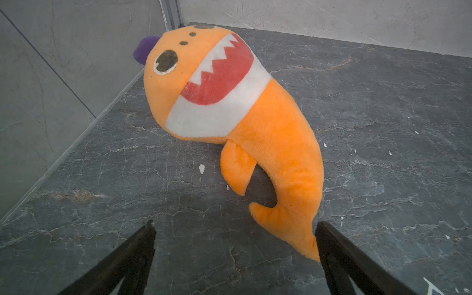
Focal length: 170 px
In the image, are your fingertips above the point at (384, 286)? Yes.
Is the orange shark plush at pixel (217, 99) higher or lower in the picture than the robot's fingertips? In the picture, the orange shark plush at pixel (217, 99) appears higher than the robot's fingertips.
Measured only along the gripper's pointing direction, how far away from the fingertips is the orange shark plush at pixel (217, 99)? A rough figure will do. Estimated 8 cm.
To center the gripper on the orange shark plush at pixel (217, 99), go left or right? Left, I think.
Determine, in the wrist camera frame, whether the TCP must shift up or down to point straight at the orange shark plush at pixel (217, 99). In the picture, up.
